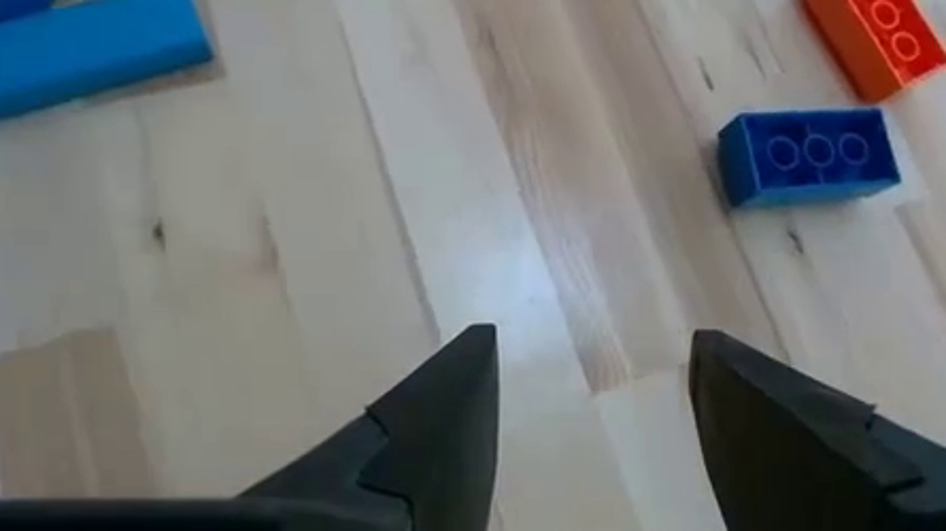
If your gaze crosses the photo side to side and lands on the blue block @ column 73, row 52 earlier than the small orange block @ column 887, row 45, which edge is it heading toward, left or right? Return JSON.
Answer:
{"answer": "right"}
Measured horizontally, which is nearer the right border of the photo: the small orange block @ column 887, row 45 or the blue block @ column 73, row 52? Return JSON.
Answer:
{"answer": "the small orange block"}
